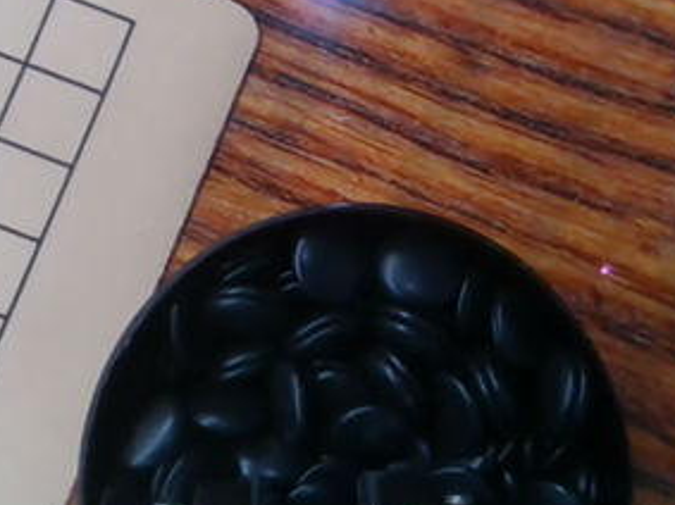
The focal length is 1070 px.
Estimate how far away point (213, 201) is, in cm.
30.3
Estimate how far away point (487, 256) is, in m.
0.259
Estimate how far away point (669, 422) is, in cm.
30.1
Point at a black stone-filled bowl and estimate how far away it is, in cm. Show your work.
Position in the image: (356, 346)
Edge pixels: (108, 362), (608, 385)
Size in the image = √((608 - 108)² + (385 - 362)²) = 501 px
Actual size ≈ 11.8 cm
Depth = focal length · actual size / size in the image = 1070 · 11.8 / 501 = 25.2 cm
